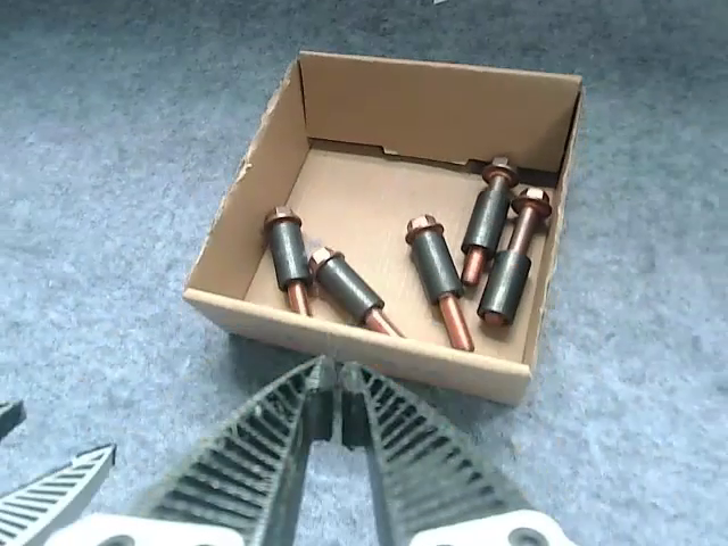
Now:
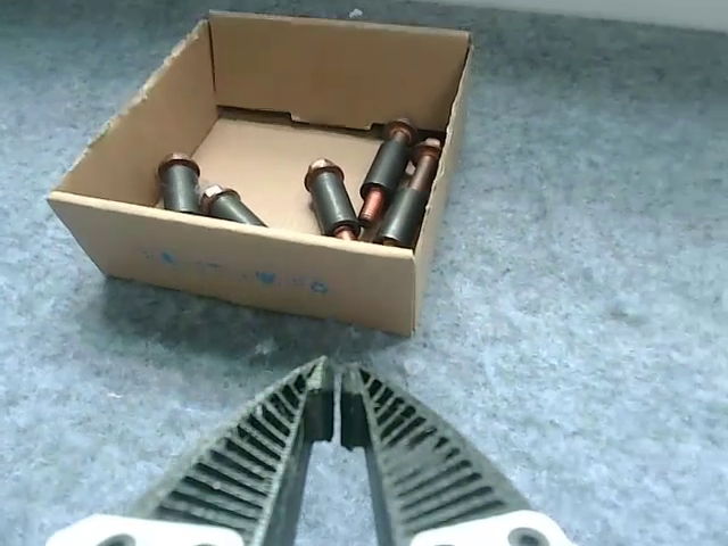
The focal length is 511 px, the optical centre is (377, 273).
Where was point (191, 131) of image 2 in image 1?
[288, 173]
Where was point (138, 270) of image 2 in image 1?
[260, 336]
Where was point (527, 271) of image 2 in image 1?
[632, 336]
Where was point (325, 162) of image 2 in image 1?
[426, 219]
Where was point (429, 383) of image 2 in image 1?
[536, 460]
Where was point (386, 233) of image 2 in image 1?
[490, 306]
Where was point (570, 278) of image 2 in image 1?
[677, 345]
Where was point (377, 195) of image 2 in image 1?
[478, 254]
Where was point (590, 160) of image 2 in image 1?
[705, 199]
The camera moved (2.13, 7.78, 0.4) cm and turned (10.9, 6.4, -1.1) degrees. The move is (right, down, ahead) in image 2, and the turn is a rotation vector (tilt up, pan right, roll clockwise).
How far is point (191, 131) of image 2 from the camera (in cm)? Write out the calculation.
Match in image 1: (288, 173)
Lens distortion: small
Without the rotation = (288, 173) rotated by (-10.9, -6.4, 1.1) degrees = (231, 268)
Disparity in y = 268 - 131 = 137 px
Pixels from centre = 268 - 273 = -5 px
Depth = (focal length * move down - pixels from centre * move ahead) / disparity = (511 * 7.78 - (-5) * 0.4) / 137 = (3975.58 - (-2)) / 137 = 3977.58 / 137 = 29.0 cm
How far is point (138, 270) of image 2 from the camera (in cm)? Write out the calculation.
Match in image 1: (260, 336)
Lens distortion: small
Without the rotation = (260, 336) rotated by (-10.9, -6.4, 1.1) degrees = (189, 439)
Disparity in y = 439 - 270 = 169 px
Pixels from centre = 439 - 273 = 166 px
Depth = (focal length * move down - pixels from centre * move ahead) / disparity = (511 * 7.78 - 166 * 0.4) / 169 = (3975.58 - 66.4) / 169 = 3909.18 / 169 = 23.1 cm
